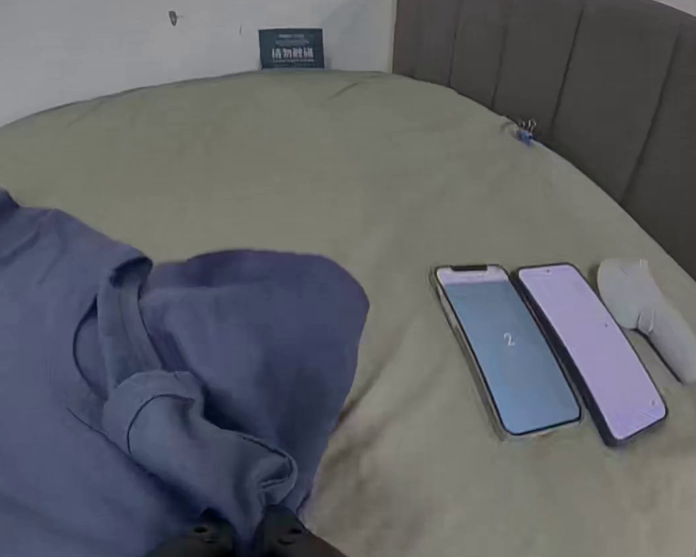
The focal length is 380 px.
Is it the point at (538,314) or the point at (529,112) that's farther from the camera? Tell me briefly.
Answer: The point at (529,112), I'd say.
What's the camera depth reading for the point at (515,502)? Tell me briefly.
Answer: It's roughly 0.170 m from the lens.
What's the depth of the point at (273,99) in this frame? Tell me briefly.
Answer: The camera is 0.628 m from the point at (273,99).
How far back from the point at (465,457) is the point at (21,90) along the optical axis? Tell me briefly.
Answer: 0.520 m more distance.
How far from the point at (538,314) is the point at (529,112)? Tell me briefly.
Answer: Roughly 0.417 m.
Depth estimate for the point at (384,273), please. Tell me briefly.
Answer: It's roughly 0.286 m from the lens.
